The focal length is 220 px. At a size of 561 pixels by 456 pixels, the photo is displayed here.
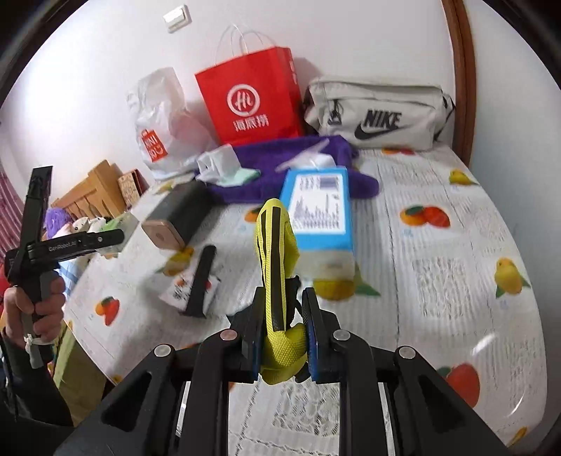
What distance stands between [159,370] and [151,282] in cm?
29.8

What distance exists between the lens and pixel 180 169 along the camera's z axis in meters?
0.553

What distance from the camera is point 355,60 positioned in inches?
16.09

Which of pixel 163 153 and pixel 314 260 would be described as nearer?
pixel 314 260

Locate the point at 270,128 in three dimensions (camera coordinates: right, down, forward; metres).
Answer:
(-0.035, -0.275, 0.488)

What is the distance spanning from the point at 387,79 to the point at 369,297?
1.627 ft

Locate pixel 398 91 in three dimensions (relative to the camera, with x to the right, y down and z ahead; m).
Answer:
(0.259, -0.336, 0.356)

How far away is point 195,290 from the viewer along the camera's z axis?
24.7 centimetres

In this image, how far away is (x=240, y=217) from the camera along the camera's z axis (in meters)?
0.361

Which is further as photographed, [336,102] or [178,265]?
[336,102]

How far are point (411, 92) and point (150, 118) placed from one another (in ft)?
2.144

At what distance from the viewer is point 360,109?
0.394 meters

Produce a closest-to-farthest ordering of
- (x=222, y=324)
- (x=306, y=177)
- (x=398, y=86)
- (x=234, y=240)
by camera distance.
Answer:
(x=222, y=324) → (x=306, y=177) → (x=234, y=240) → (x=398, y=86)

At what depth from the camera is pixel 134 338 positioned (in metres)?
0.226

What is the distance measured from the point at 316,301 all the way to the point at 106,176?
45.57 inches

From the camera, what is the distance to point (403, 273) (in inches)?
8.69

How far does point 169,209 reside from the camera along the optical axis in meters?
0.318
